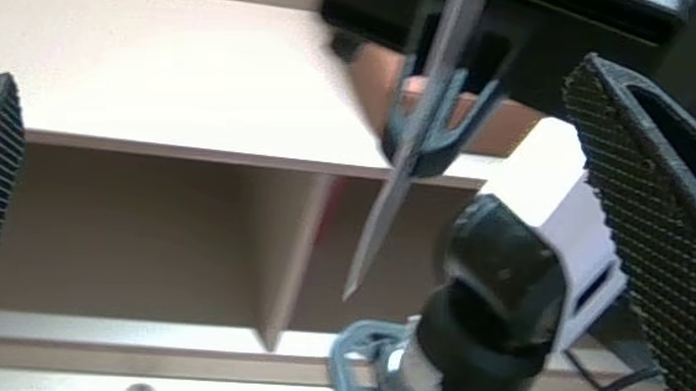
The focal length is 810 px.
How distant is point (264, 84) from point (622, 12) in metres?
0.89

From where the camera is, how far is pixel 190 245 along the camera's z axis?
4.481 ft

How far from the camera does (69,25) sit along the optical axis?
114.2cm

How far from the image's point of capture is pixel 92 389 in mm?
1156

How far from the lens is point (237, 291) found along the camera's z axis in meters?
1.32

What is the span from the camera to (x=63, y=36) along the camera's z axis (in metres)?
1.11

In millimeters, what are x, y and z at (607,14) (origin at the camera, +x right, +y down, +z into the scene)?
(92, -66, 302)

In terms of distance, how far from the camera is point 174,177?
1.48 m

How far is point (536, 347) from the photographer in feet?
1.70

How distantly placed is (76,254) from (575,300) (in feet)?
3.13

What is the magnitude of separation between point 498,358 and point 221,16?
924 mm

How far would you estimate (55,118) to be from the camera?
0.95 metres

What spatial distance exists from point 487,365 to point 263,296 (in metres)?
0.80

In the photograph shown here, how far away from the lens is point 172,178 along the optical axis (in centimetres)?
147.9

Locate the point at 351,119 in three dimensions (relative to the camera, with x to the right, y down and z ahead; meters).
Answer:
(0.002, -0.108, 1.135)

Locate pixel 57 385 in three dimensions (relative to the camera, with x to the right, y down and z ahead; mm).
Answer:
(-417, 274, 1138)

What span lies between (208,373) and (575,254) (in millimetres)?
853
